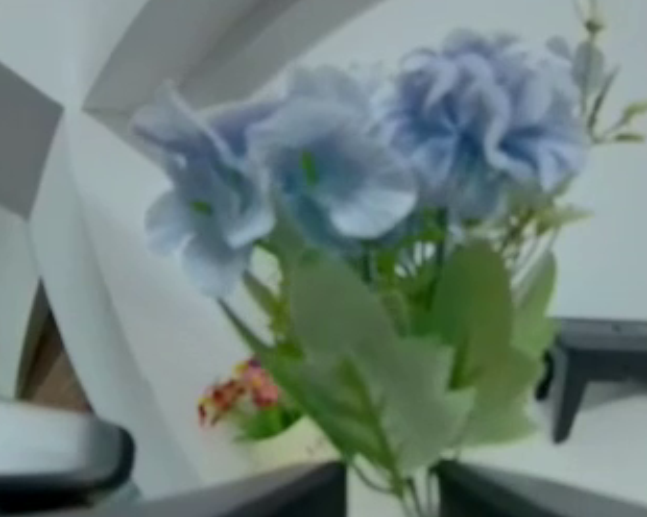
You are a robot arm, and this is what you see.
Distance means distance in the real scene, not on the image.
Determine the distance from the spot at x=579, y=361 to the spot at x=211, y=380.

52.4 centimetres.

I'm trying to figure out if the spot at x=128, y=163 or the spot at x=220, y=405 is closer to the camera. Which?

The spot at x=220, y=405.

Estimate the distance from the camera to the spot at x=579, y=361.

19.8 centimetres.

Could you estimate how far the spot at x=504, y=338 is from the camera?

9.4 centimetres.

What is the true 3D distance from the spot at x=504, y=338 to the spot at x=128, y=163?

66.7 centimetres.

